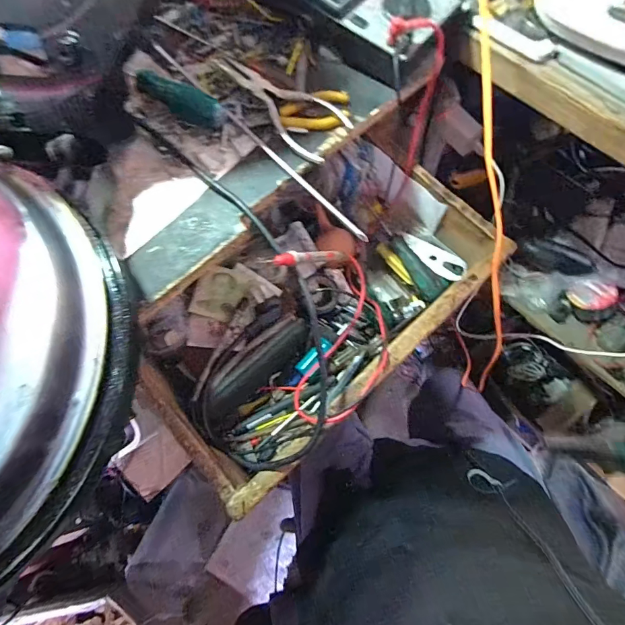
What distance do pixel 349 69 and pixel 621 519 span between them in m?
0.664

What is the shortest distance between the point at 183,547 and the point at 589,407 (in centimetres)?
93.3

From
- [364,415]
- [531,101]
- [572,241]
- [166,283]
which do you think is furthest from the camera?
[364,415]

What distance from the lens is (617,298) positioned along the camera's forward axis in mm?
646

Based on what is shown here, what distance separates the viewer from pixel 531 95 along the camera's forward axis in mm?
418

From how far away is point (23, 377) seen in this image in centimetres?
24.7

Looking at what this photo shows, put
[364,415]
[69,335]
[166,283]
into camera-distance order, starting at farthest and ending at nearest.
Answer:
[364,415] → [166,283] → [69,335]

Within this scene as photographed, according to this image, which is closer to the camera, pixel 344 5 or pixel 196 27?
pixel 344 5

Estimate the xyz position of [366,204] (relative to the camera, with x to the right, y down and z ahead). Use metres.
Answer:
(0.070, -0.142, 0.540)

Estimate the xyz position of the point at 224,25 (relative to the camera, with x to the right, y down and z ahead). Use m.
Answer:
(-0.094, -0.308, 0.441)

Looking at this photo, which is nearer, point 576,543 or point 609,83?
point 609,83

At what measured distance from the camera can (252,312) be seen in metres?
0.480

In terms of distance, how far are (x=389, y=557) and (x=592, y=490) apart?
0.306 meters

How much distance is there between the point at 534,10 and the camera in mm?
387

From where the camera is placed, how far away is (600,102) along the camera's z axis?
0.378 metres

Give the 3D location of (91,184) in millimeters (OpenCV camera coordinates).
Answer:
(-182, -106, 338)

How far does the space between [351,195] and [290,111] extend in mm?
175

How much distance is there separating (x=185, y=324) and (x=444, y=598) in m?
0.502

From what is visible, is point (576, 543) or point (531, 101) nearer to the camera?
point (531, 101)

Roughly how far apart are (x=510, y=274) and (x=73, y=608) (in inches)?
43.13

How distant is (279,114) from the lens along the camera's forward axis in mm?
390

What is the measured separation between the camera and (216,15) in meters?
0.440

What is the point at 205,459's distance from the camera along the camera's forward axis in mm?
398
